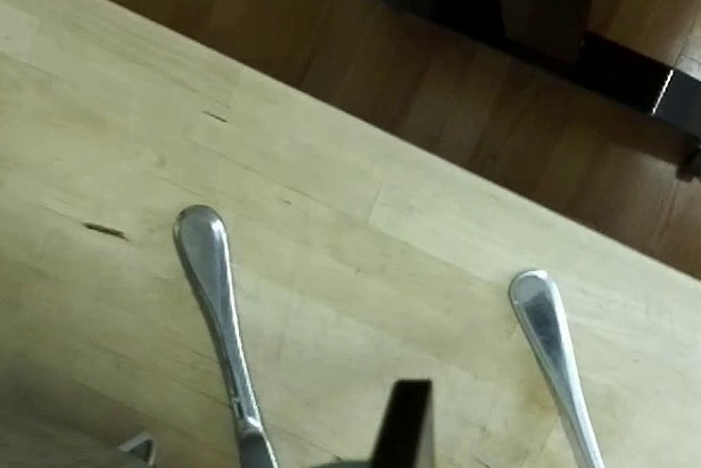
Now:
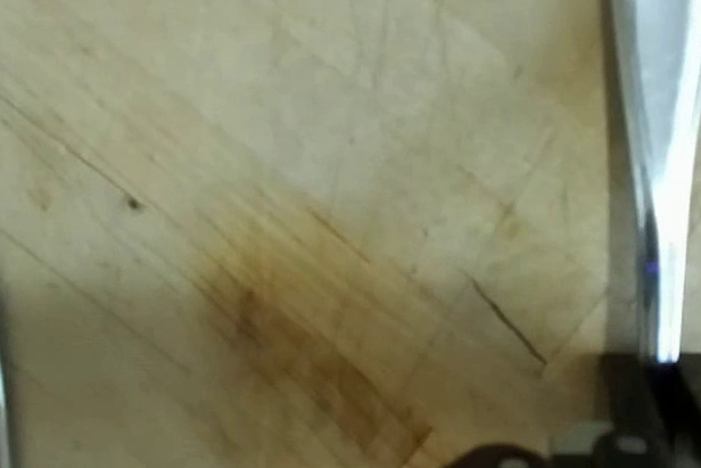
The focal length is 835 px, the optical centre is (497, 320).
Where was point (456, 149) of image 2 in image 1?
[459, 410]
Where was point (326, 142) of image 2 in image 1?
hidden
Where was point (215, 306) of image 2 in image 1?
out of view
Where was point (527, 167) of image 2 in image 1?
[487, 411]
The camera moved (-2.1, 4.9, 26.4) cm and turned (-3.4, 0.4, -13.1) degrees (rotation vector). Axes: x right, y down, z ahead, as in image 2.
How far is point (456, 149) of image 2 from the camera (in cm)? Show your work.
Same point in image 1: (459, 410)
Lens distortion: small
With the camera's turn undone = (459, 410) rotated by (3.4, -0.4, 13.1) degrees = (440, 349)
Disparity in y = 349 - 149 = 200 px
Pixels from centre = 349 - 320 = 29 px
Depth = (focal length · move down - pixels from centre · move ahead) / disparity = (835 · 4.9 - 29 · 26.4) / 200 = (4091.5 - 765.6) / 200 = 3325.9 / 200 = 16.6 cm
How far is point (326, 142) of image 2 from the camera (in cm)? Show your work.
Same point in image 1: hidden, so can't triangulate
Depth by eye ≈ 16.8 cm
